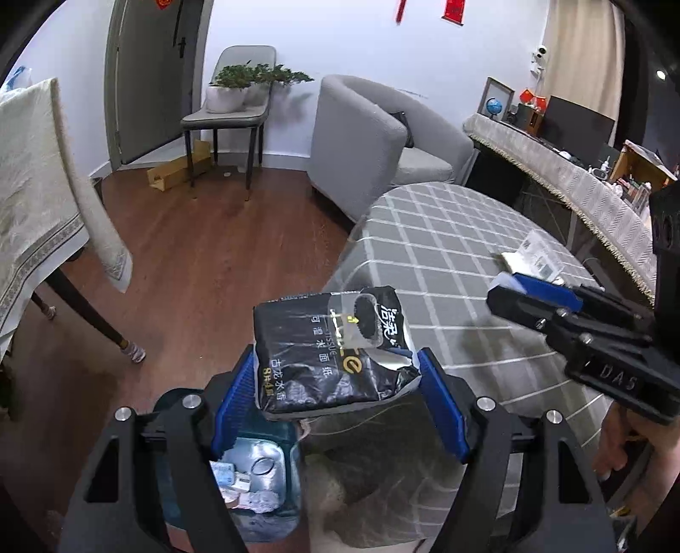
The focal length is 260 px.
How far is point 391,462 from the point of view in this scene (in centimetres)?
25.3

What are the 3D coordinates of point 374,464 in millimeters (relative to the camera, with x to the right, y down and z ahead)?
(52, 259, 303)

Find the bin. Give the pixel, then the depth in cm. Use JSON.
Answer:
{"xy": [254, 468], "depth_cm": 45.8}

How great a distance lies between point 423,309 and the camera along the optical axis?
18.6cm

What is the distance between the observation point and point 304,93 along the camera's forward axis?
1242 mm

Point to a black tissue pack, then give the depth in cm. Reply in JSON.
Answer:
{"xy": [329, 348], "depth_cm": 10.4}

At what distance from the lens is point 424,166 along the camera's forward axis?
101.9cm

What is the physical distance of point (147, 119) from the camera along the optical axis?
1.46 m

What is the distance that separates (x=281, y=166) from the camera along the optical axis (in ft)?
5.11

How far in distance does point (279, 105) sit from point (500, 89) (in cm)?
147.1

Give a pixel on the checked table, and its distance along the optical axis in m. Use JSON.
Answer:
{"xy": [446, 238], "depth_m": 0.270}

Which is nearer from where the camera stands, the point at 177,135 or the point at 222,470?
the point at 222,470

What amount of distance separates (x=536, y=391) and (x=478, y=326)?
75 mm

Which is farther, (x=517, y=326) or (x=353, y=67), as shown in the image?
(x=353, y=67)

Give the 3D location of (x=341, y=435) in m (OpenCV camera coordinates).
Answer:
(0.004, 0.166, 0.247)

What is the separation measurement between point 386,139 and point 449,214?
23.42 inches

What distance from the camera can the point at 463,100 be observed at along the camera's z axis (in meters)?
1.25

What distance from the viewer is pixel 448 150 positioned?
3.754ft

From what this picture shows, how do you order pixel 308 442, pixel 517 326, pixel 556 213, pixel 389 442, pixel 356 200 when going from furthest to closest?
pixel 556 213 → pixel 356 200 → pixel 308 442 → pixel 389 442 → pixel 517 326

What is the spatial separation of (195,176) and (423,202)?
151.4cm
